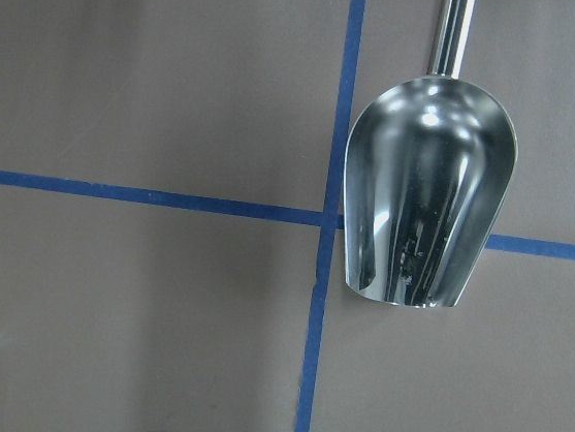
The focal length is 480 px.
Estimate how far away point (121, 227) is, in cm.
33.9
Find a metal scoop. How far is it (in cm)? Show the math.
Pixel: (427, 205)
Endpoints: (373, 101), (516, 143)
Size in the image = sqrt((516 - 373)**2 + (143 - 101)**2) = 149 px
True size ~ 8.5 cm
Depth = focal length * true size / size in the image = 480 * 8.5 / 149 = 27.4 cm
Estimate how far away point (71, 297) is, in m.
0.343
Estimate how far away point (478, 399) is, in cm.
31.6
